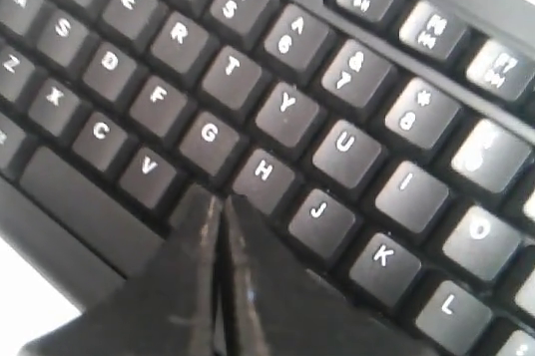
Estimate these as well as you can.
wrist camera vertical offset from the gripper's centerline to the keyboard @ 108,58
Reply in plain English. Offset is 3.8 centimetres up.
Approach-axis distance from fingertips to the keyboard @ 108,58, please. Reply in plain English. It's 4.7 centimetres.
